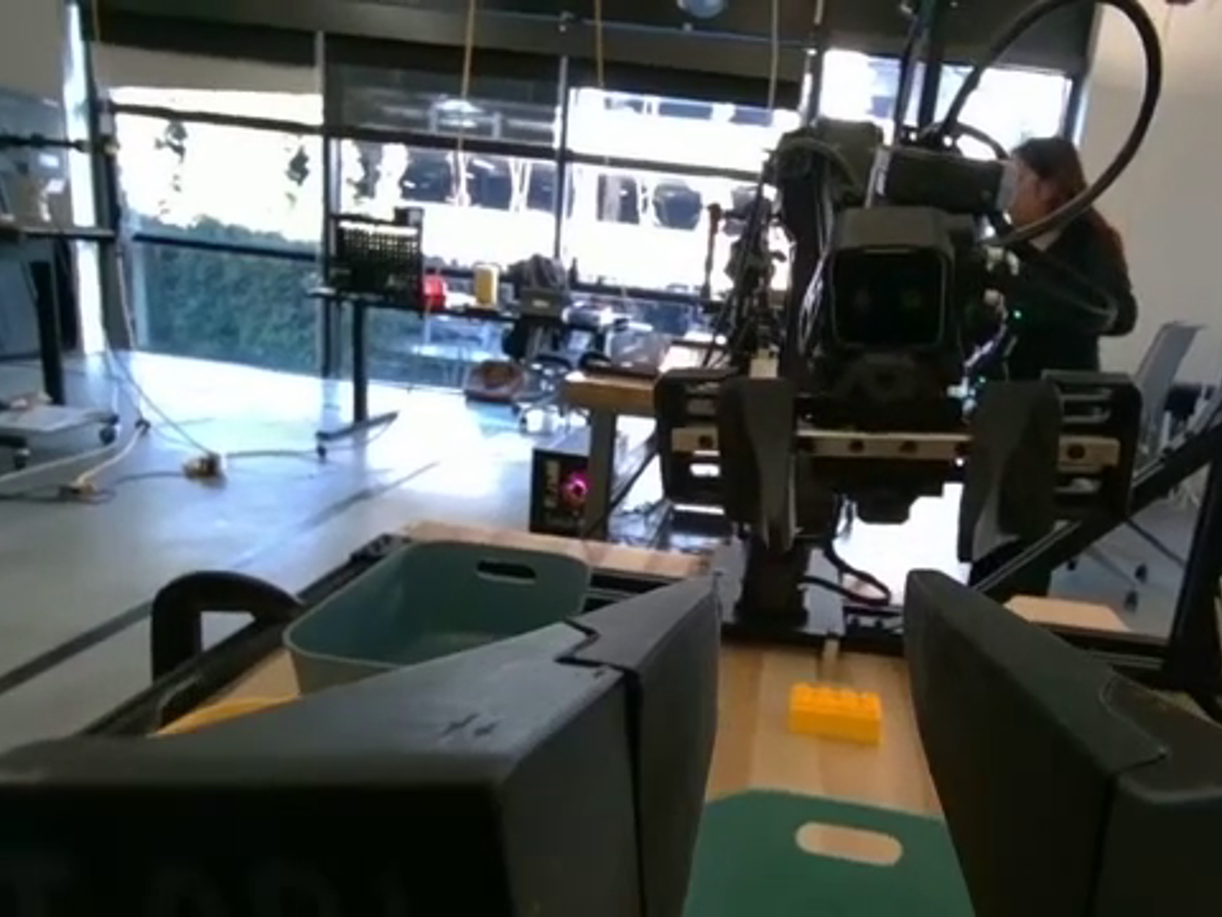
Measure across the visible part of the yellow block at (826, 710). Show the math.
True span ≈ 6.4 cm
Edge pixels: (791, 705), (879, 719)
Span in pixels = √((879 − 791)² + (719 − 705)²) = 89 px
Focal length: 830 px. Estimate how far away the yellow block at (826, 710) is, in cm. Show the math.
Depth = focal length × true span / span in pixels = 830 × 6.4 / 89 = 59.7 cm
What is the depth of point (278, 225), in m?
4.11
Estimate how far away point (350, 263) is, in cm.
375.7
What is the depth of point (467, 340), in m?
4.17
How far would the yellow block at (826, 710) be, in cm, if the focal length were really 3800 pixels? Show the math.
Depth = focal length × true span / span in pixels = 3800 × 6.4 / 89 = 273.3 cm
